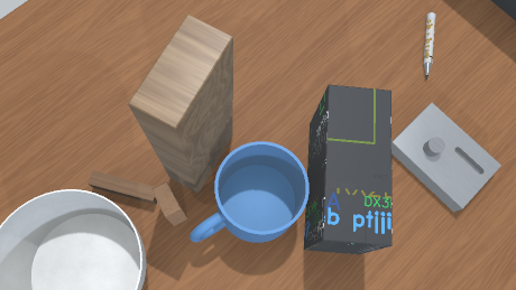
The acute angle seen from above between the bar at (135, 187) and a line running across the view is 15 degrees.
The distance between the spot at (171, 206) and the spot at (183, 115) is 15.4 cm.
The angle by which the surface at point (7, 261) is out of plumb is 7 degrees.
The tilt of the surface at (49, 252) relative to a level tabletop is 0 degrees.
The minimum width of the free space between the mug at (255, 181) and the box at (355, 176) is 0.9 cm.
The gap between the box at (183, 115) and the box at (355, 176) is 8.7 cm.
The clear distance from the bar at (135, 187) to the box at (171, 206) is 0.5 cm.
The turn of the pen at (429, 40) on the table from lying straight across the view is 80 degrees.
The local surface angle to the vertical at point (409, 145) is 90 degrees.
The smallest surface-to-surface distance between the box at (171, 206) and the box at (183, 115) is 1.3 cm.
